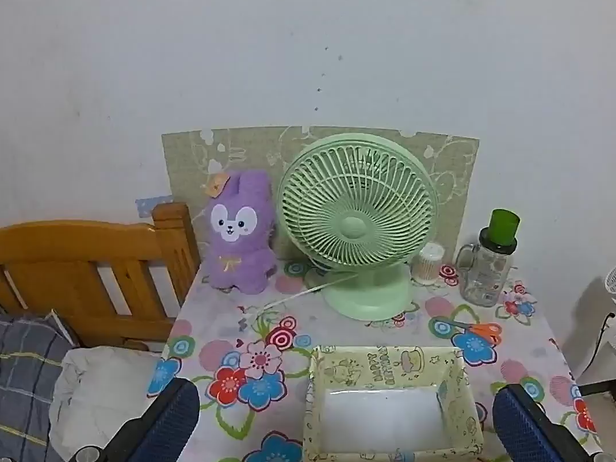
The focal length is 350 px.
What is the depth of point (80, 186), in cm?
60.2
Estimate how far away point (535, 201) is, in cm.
67.0
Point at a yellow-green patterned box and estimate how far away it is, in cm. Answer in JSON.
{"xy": [338, 369], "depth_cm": 46.2}
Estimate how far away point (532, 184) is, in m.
0.645
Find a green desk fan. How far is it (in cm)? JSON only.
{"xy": [357, 203], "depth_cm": 42.8}
